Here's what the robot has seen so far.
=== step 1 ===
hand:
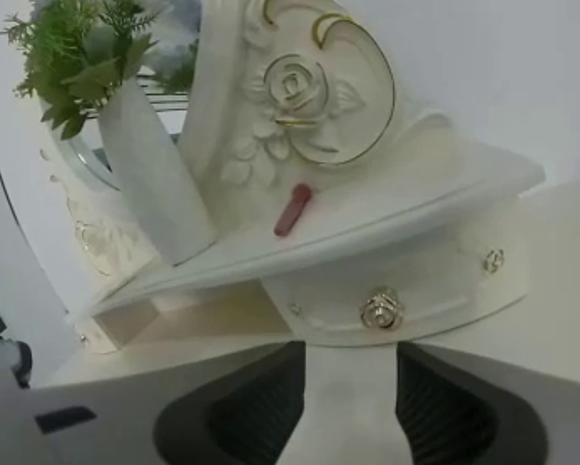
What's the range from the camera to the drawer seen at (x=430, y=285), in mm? About 120 mm.
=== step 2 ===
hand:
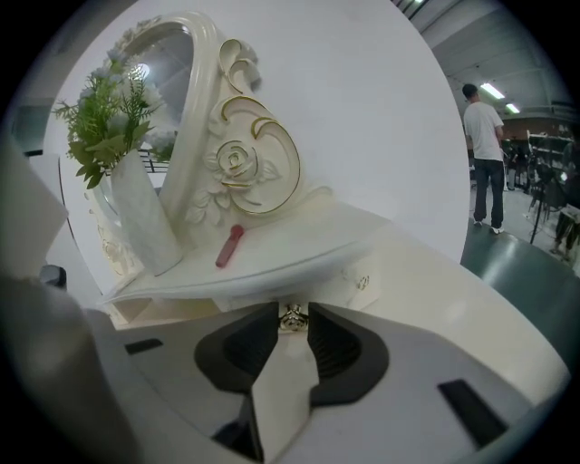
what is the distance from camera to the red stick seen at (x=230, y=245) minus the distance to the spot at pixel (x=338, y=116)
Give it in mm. About -27 mm.
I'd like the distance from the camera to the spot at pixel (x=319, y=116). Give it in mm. About 170 mm.
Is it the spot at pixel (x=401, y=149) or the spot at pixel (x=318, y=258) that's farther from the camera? The spot at pixel (x=401, y=149).
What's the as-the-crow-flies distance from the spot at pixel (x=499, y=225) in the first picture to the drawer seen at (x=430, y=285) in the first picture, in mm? About 49 mm.
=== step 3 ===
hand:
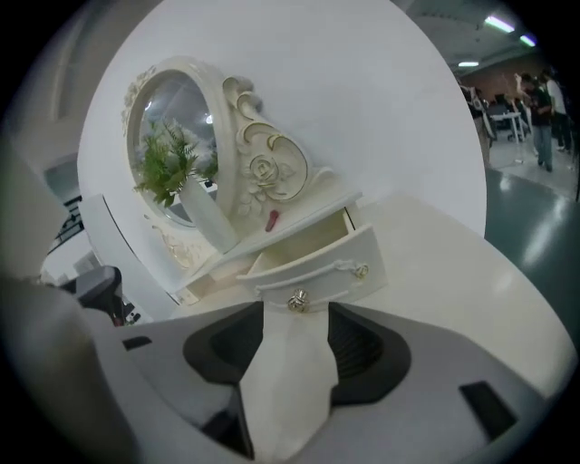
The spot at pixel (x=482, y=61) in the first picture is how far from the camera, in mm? About 155 mm.
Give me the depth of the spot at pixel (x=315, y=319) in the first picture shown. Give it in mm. About 168 mm.
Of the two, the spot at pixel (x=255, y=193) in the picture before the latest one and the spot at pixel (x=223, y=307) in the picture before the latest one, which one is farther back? The spot at pixel (x=255, y=193) in the picture before the latest one.
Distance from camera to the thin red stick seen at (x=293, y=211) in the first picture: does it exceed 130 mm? Yep.
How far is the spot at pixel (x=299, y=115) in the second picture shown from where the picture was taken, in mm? About 170 mm.
